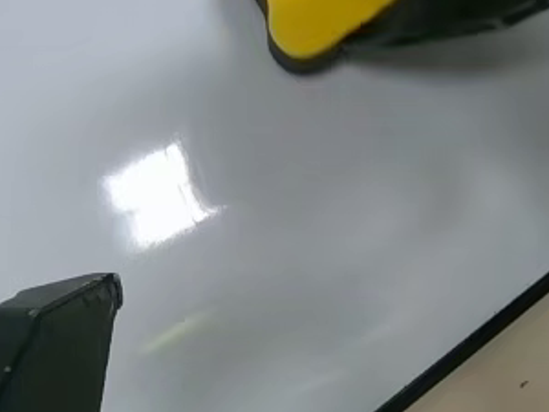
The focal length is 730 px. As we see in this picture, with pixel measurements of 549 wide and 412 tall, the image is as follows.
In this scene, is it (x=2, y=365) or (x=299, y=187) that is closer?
(x=2, y=365)

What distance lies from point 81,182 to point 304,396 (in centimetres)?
7.2

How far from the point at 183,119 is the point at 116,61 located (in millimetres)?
21

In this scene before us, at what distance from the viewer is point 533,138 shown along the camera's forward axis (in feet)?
0.66

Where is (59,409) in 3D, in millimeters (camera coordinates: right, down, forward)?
(-24, 22, 79)

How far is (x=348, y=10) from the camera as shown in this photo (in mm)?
176

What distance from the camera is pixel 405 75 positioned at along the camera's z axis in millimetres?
196

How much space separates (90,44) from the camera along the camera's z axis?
0.17 metres

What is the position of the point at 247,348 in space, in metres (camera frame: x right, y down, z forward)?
(-0.006, 0.033, 0.168)

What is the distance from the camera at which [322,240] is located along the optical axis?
0.18 m

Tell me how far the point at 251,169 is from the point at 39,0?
0.06 meters

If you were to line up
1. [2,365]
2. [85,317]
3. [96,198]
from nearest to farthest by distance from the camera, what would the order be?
[2,365] < [85,317] < [96,198]

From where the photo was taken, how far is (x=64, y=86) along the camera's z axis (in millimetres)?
170

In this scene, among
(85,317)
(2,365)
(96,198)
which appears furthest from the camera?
(96,198)

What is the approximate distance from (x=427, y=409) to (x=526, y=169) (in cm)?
7.2

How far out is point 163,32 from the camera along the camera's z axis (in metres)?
0.18

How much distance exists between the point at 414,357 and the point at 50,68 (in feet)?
0.37

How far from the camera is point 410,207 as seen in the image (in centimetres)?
18.8

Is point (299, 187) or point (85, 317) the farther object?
point (299, 187)

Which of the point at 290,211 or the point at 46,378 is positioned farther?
the point at 290,211

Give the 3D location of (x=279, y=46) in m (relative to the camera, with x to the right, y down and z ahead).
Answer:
(0.001, -0.039, 0.180)

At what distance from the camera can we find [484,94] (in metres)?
0.20

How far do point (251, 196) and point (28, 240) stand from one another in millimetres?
52
